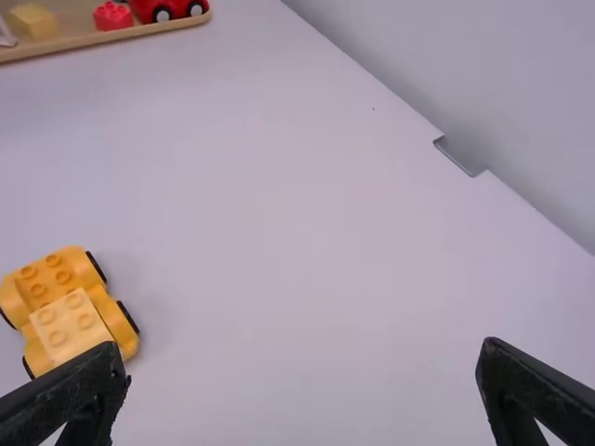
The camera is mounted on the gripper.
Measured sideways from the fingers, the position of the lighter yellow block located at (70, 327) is 13.4 centimeters left.
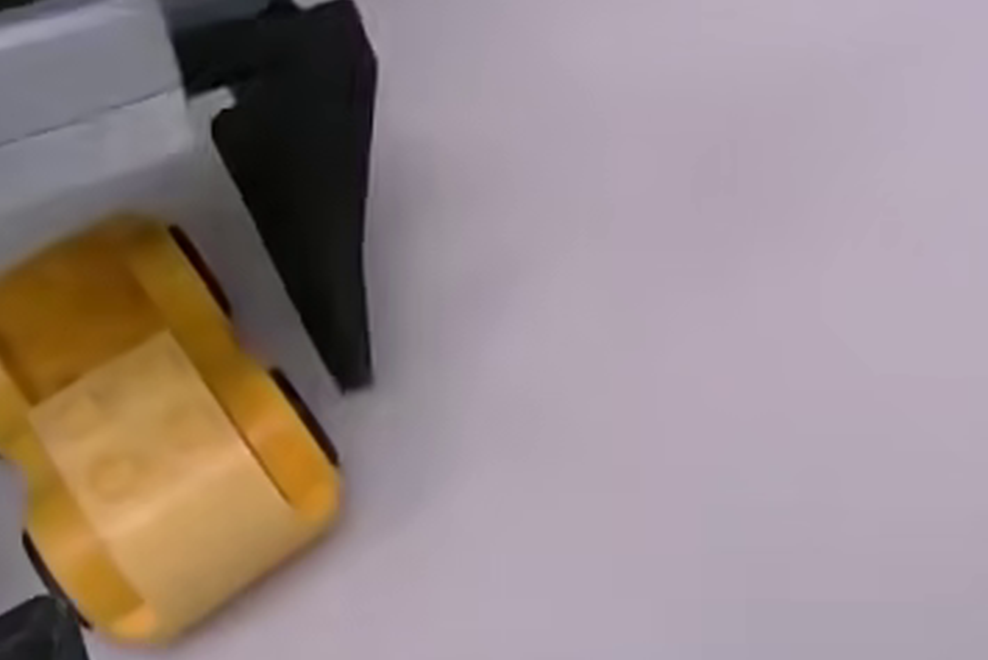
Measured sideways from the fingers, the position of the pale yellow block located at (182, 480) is 8.5 centimeters left.
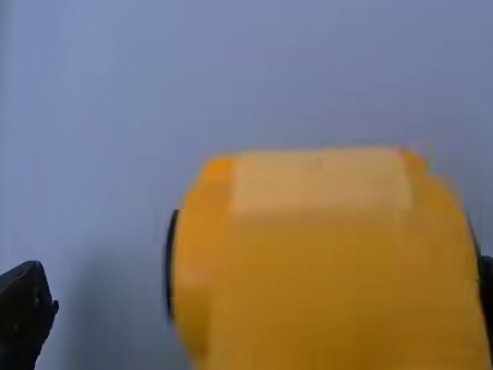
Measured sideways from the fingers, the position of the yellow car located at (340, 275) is 1.3 centimeters right.
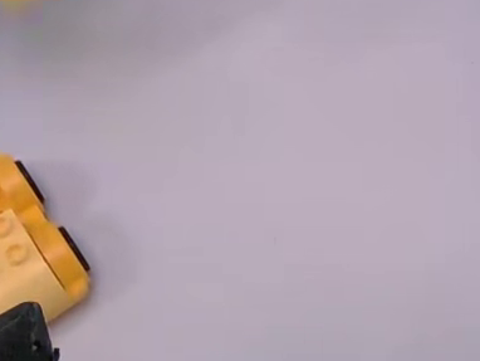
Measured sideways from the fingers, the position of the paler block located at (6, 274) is 12.0 centimeters left.
